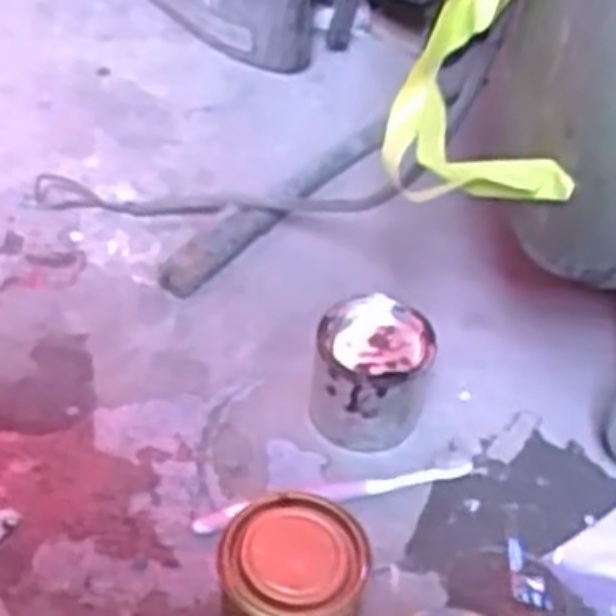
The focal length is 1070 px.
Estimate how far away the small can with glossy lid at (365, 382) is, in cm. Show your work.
Edge pixels: (375, 293), (374, 453)
True span ~ 10.3 cm
Span in pixels = sqrt((375 - 374)**2 + (453 - 293)**2) = 160 px
Distance = focal length * true span / span in pixels = 1070 * 10.3 / 160 = 68.9 cm
